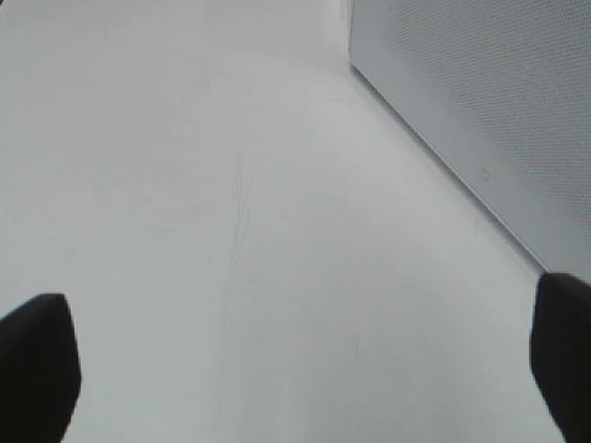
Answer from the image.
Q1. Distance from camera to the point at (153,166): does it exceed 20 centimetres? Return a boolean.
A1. True

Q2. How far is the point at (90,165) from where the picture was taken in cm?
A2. 48.1 centimetres.

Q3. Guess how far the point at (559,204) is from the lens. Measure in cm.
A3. 37.4 centimetres.

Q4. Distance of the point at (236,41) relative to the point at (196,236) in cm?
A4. 22.6 centimetres.

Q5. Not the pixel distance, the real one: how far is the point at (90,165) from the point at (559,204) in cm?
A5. 34.0 centimetres.

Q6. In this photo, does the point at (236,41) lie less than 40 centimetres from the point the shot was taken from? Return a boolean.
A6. False

